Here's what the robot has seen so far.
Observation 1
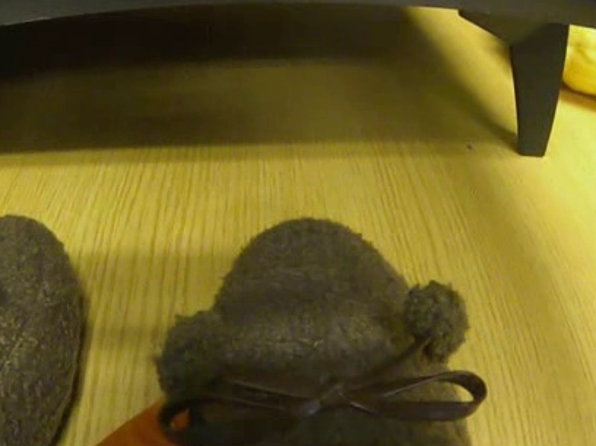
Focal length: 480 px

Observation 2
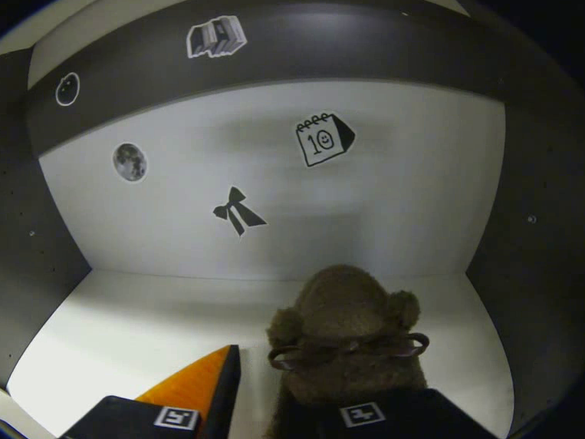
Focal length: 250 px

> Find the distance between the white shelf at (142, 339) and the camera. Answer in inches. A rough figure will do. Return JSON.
{"estimate_in": 7}
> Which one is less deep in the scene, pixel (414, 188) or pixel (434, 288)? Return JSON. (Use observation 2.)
{"estimate": "pixel (414, 188)"}
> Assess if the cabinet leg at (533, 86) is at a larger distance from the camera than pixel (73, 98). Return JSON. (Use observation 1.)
{"estimate": false}
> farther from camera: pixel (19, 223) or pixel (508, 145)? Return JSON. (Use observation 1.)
{"estimate": "pixel (508, 145)"}
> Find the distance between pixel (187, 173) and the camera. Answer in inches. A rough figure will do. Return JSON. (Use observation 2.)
{"estimate_in": 7}
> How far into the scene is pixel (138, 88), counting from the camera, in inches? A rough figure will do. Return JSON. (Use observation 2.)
{"estimate_in": 6}
